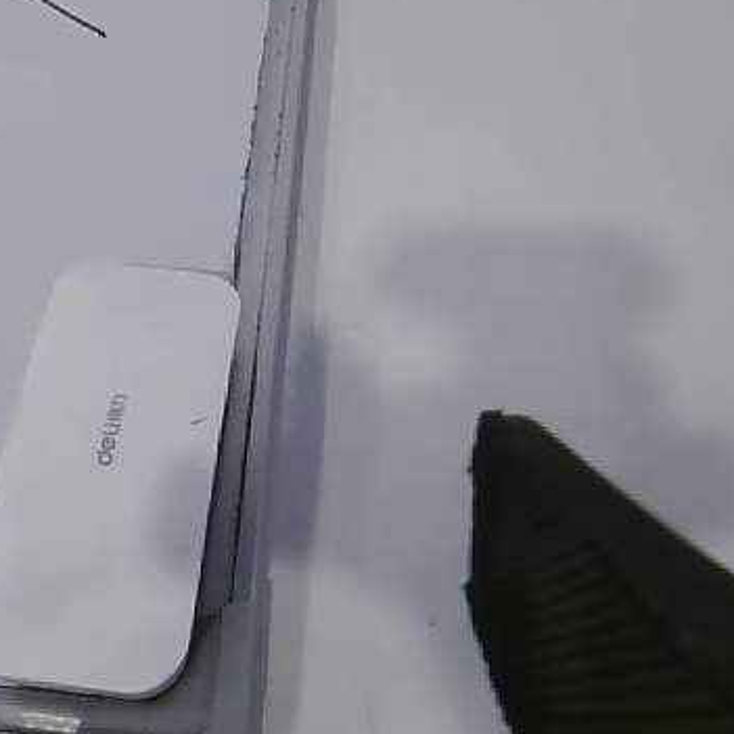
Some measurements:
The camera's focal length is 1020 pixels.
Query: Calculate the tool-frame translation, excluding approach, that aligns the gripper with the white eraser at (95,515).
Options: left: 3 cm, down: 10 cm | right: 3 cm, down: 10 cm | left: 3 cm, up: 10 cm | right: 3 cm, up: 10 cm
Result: left: 3 cm, down: 10 cm
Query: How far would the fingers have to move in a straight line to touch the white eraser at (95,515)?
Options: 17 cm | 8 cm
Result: 17 cm
